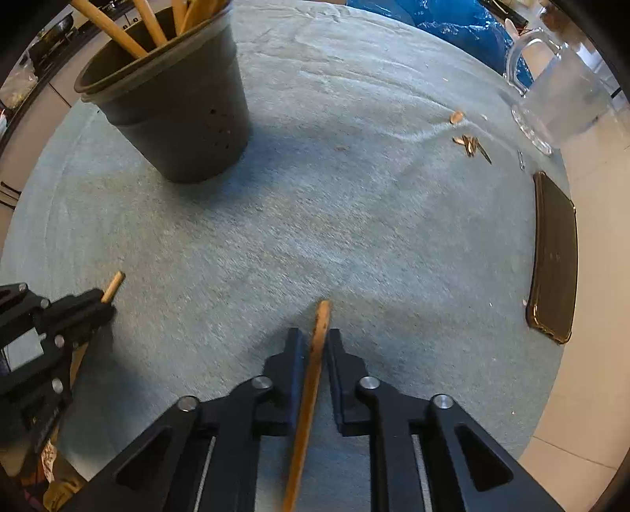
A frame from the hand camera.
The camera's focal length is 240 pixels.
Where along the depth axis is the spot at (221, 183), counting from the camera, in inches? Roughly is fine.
~5 in

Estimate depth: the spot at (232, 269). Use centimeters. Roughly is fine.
~13 cm

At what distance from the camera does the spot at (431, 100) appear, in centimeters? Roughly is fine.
~16 cm

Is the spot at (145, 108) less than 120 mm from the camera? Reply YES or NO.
YES

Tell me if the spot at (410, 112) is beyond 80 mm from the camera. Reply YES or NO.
YES

